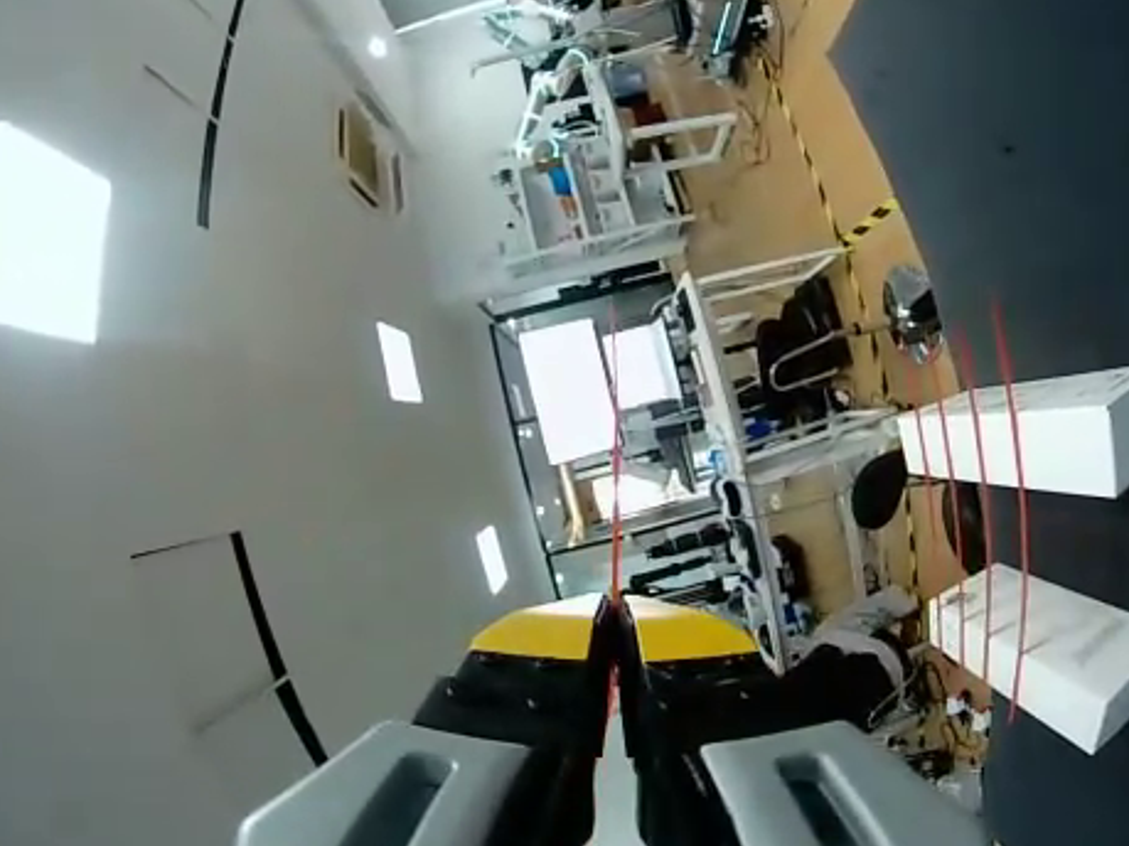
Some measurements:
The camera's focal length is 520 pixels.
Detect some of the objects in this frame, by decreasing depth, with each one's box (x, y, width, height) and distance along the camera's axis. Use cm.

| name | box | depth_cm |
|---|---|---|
| white metal desk frame | [580, 57, 158, 127] | 288.4 |
| white metal desk frame | [504, 49, 190, 219] | 253.8 |
| computer monitor | [600, 320, 81, 91] | 239.2 |
| computer monitor | [519, 320, 96, 145] | 231.9 |
| white metal desk frame | [676, 246, 219, 425] | 201.7 |
| black office chair | [726, 278, 130, 150] | 147.1 |

